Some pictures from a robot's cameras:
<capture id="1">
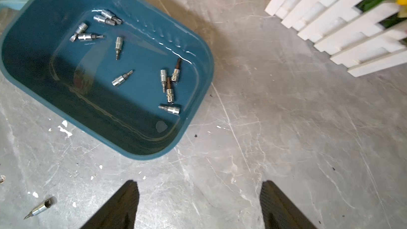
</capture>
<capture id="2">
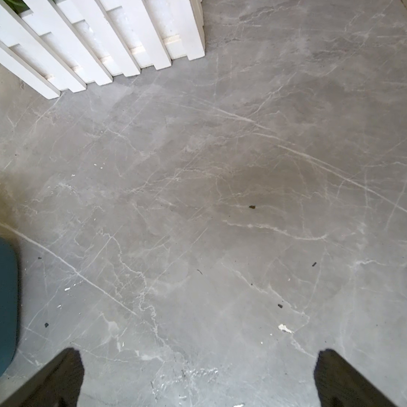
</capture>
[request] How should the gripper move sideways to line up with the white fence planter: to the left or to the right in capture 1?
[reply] right
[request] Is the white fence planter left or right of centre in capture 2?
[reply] left
